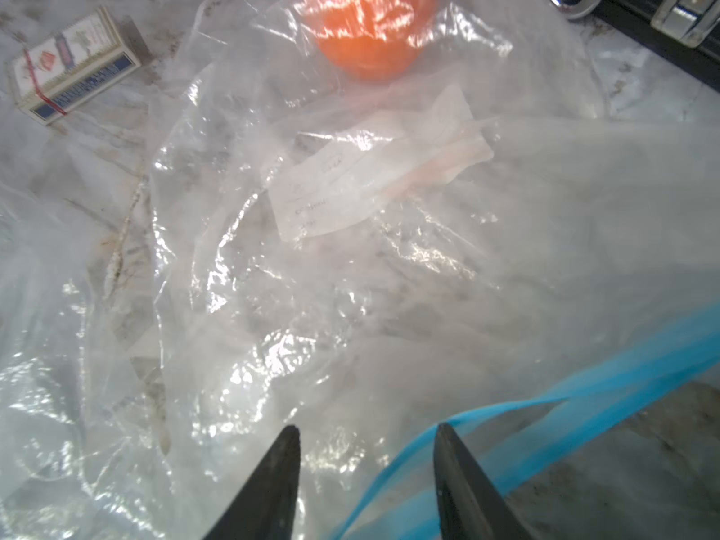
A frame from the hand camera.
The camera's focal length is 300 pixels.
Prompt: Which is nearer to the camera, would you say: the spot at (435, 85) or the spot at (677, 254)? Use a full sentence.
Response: Depth-wise, of the spot at (435, 85) and the spot at (677, 254), the nearer is the spot at (677, 254).

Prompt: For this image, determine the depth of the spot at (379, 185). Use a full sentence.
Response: The spot at (379, 185) is at a depth of 0.179 metres.

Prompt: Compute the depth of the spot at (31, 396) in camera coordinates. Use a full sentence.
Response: Seen from the camera, the spot at (31, 396) lies at a depth of 0.174 metres.

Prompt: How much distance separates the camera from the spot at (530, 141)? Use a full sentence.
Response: Along the camera's viewing axis, the spot at (530, 141) is 0.174 metres out.

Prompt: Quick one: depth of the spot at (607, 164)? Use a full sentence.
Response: The picture puts the spot at (607, 164) at a depth of 0.164 metres.

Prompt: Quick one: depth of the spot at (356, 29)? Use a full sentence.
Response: From the lens, the spot at (356, 29) is about 0.179 metres away.

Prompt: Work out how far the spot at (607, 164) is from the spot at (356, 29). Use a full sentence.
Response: The distance of the spot at (607, 164) from the spot at (356, 29) is about 0.161 metres.

